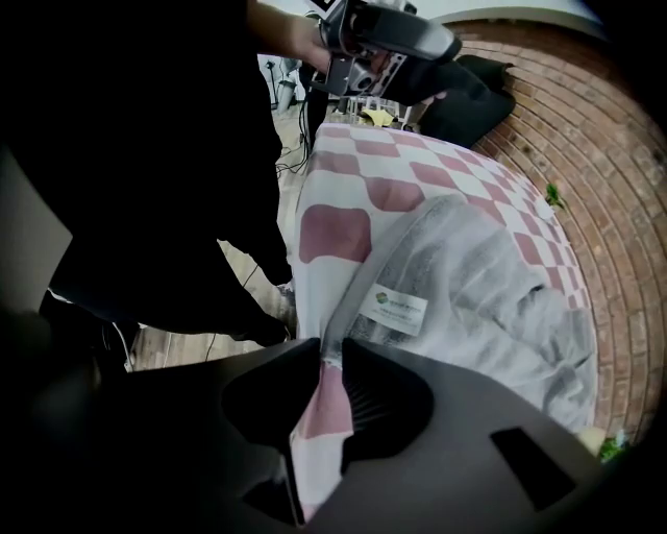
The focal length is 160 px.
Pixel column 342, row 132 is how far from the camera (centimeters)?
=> 28.0
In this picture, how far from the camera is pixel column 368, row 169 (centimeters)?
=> 21.5
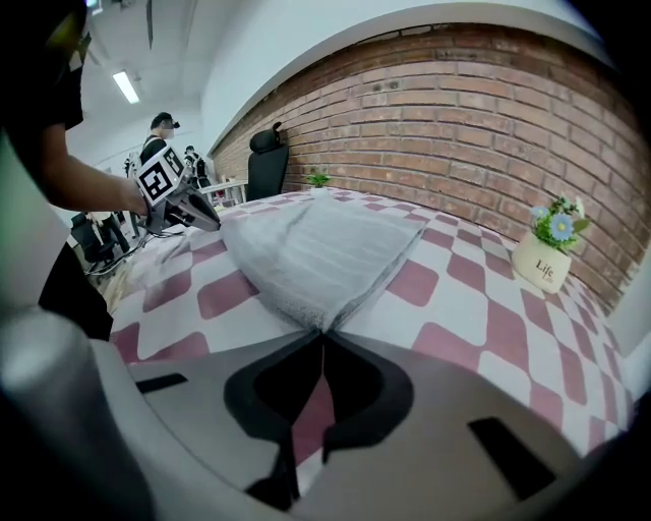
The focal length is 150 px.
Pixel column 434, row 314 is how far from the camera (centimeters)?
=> 13.5
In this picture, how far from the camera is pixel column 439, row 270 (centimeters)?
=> 19.6
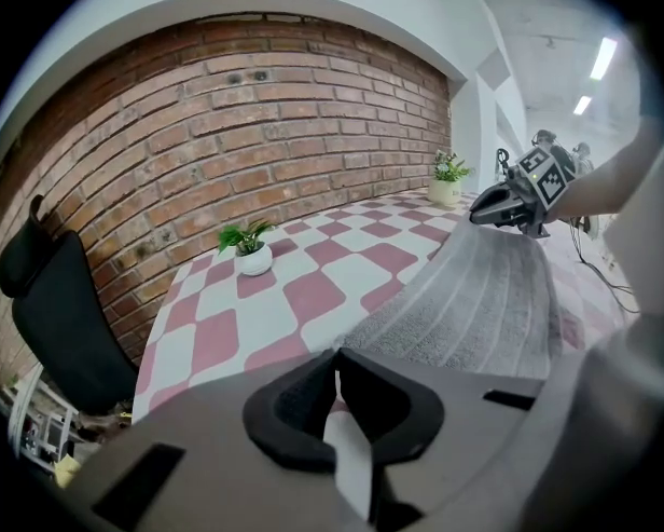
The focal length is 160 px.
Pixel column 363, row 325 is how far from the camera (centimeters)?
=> 15.4
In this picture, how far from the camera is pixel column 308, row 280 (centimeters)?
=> 23.5
